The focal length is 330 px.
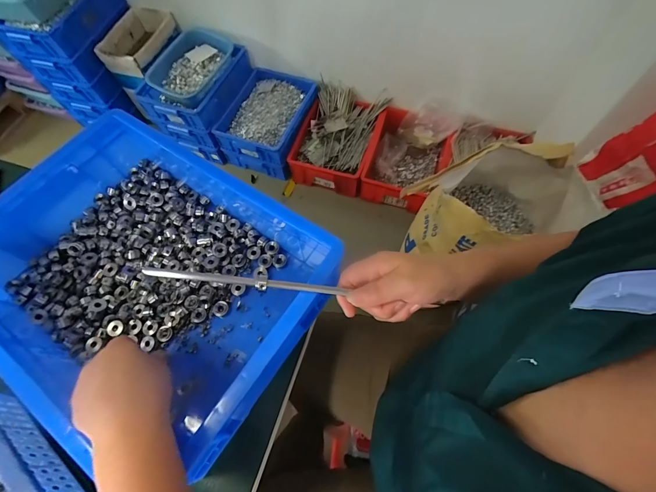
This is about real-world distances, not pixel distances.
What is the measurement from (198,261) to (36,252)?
0.785 ft

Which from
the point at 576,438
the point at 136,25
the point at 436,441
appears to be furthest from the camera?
the point at 136,25

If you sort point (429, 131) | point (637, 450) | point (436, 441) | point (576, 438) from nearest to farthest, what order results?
point (637, 450), point (576, 438), point (436, 441), point (429, 131)

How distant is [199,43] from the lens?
58.99 inches

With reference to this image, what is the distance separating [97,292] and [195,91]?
1.203 metres

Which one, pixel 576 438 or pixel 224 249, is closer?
pixel 576 438

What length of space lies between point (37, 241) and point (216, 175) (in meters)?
0.284

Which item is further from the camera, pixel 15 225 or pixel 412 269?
pixel 15 225

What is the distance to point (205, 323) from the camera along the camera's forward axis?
0.427 meters

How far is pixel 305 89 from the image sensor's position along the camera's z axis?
1575mm

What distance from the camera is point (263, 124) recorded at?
142.2 centimetres

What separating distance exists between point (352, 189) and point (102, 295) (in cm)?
105.7

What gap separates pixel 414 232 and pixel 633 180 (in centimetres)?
53.5

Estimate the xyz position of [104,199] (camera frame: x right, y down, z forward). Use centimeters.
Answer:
(-34.5, -7.1, 50.3)

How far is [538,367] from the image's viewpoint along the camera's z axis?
0.195 meters

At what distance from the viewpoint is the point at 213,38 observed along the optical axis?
1.533 meters

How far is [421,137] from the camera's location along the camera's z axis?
4.540 feet

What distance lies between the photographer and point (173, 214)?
1.600ft

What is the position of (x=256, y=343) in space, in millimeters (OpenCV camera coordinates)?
(-91, 125, 418)

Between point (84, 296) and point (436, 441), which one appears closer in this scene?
point (436, 441)

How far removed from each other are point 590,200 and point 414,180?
0.695 meters

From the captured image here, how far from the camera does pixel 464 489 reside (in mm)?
194

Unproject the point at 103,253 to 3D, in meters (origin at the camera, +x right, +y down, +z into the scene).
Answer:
(-0.322, 0.011, 0.467)
